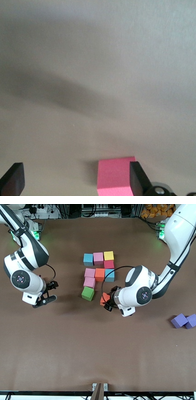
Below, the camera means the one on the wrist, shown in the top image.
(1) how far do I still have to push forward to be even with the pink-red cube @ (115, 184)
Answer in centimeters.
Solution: approximately 7.4 centimeters
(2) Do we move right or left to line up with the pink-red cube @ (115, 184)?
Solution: right
